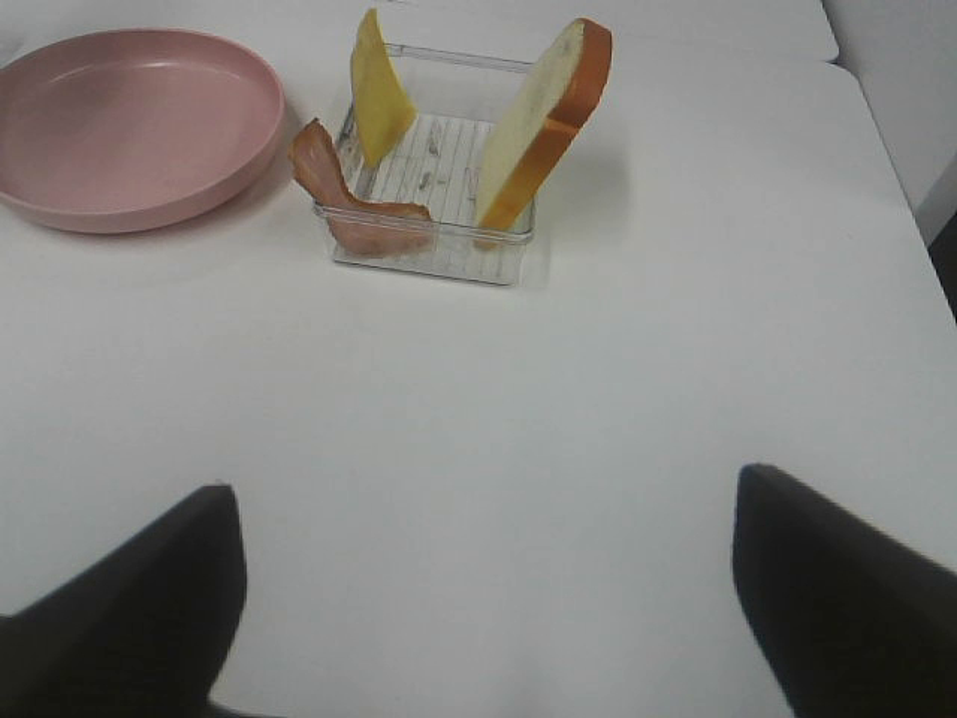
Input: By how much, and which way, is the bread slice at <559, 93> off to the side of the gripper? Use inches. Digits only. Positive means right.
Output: 2.1
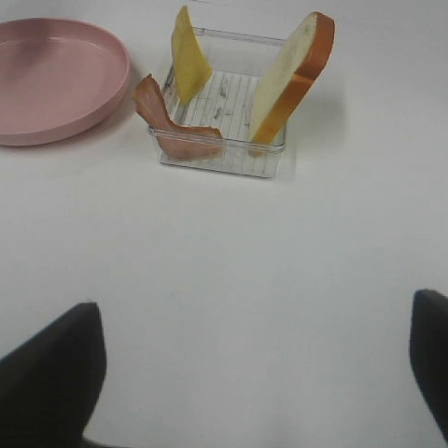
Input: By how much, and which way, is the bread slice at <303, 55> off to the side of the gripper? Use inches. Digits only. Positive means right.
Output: 2.1
